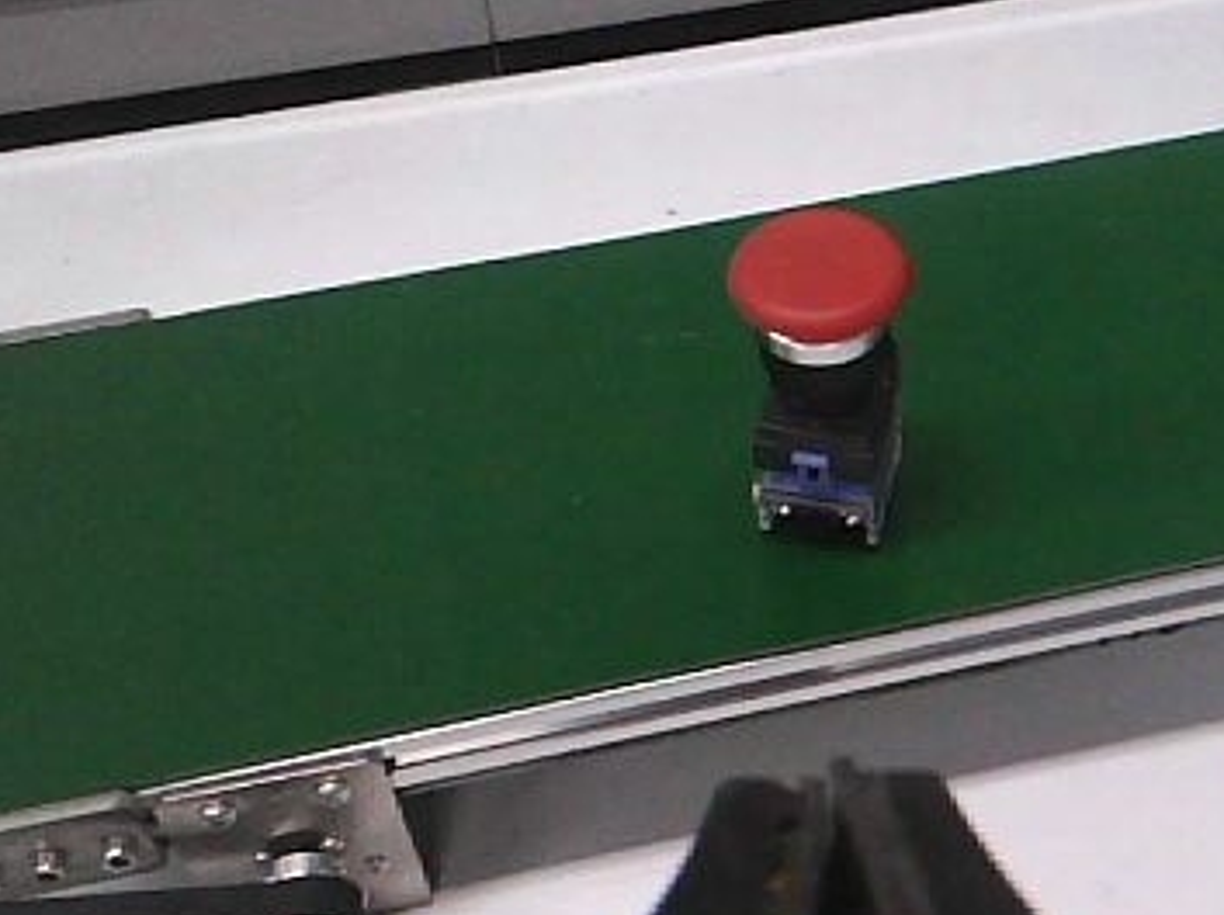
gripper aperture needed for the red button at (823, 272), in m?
0.037 m.

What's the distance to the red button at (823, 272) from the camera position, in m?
0.346 m.

